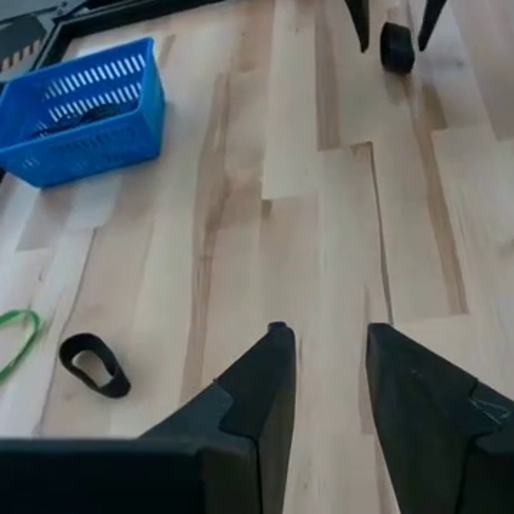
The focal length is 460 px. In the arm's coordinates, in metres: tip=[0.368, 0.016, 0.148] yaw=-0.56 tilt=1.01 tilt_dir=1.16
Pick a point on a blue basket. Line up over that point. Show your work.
Blue basket: pixel (109, 77)
Going straight down, the gripper lands at: (385, 479)
Gap right in the picture ≈ -0.215 m
Gap up in the picture ≈ 0.358 m
Picture right, in the arm's axes = (cos(yaw), sin(yaw)) = (cos(-0.56), sin(-0.56)) = (0.847, -0.531)
Picture up, in the arm's axes = (-sin(yaw), cos(yaw)) = (0.531, 0.847)
Move = gap right × picture right + gap up × picture up = -0.215 × (0.847, -0.531) + 0.358 × (0.531, 0.847) = (0.008, 0.417) m
Target = tip + move = (0.368, 0.016) + (0.008, 0.417) = (0.376, 0.433) m
Distance to move = √(0.008² + 0.417²) = 0.417 m
Lined up before moving (within 0.02 m)? 0.417 ≥ 0.02, so no
